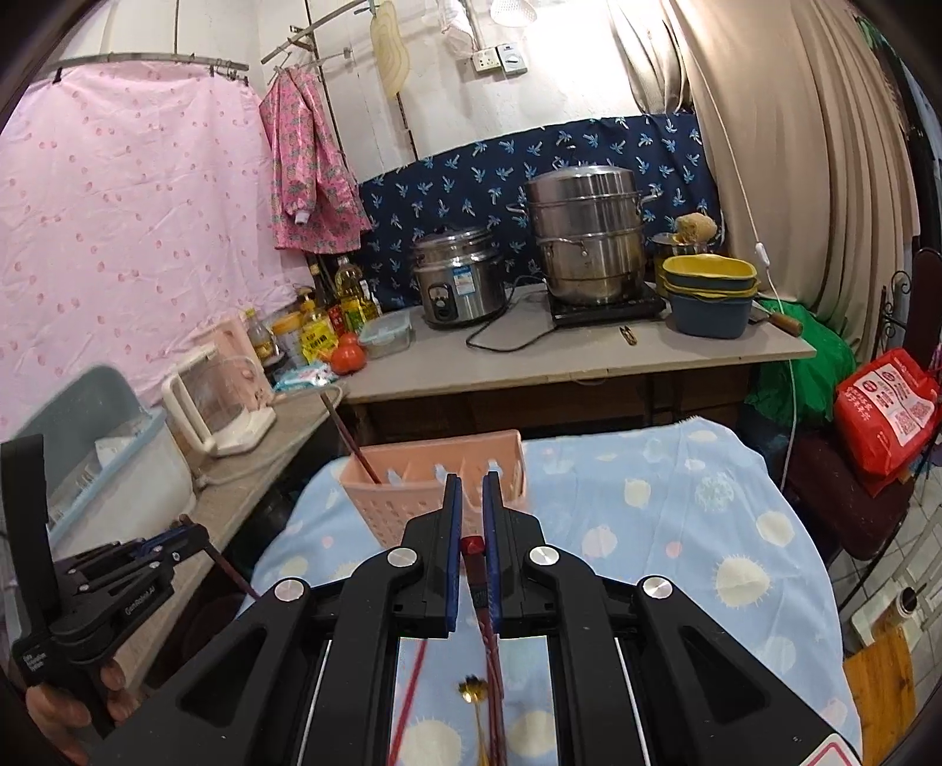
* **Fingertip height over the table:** 26.1cm
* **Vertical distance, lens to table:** 35.8cm
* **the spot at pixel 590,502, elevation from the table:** 0.0cm
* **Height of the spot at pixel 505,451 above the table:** 11.6cm
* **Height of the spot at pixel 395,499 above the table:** 12.1cm
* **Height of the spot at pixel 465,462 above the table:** 10.8cm
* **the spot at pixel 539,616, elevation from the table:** 28.6cm
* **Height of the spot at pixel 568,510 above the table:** 0.0cm
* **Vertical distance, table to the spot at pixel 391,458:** 12.0cm
